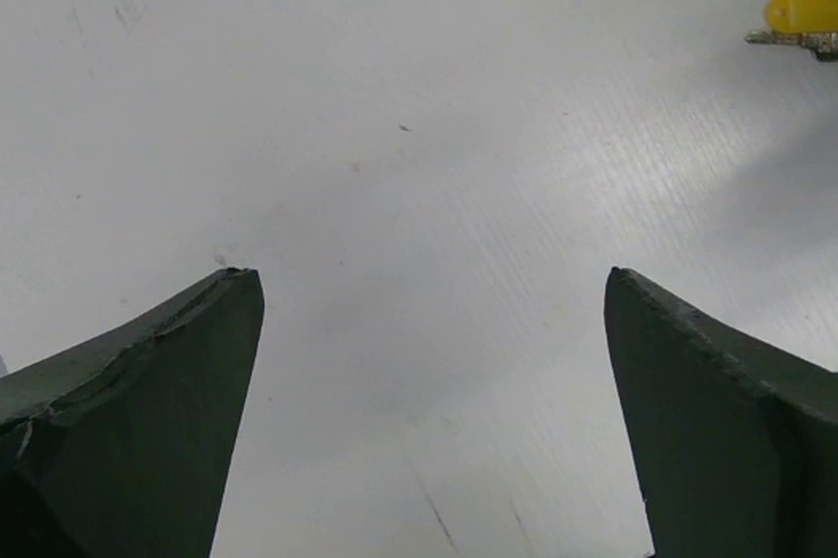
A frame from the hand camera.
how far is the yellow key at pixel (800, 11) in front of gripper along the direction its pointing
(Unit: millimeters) Roughly 224 millimeters
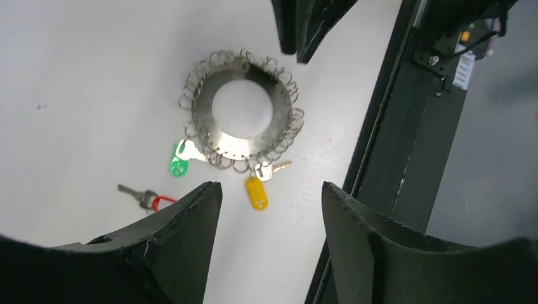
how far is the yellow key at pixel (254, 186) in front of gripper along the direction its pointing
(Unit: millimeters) Roughly 126 millimeters
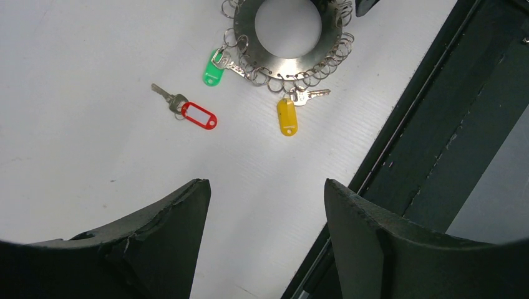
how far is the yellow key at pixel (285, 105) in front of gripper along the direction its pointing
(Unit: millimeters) Roughly 187 millimeters
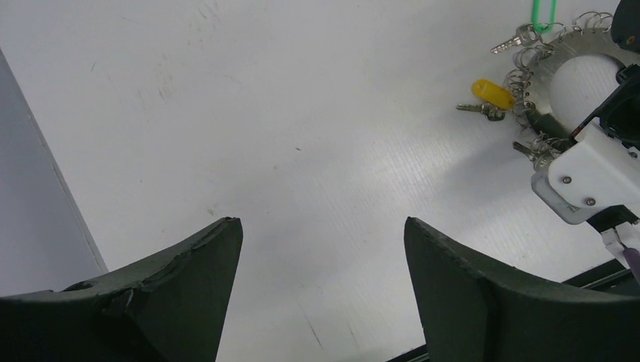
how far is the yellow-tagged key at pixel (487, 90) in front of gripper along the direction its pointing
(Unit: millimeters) Roughly 233 millimeters
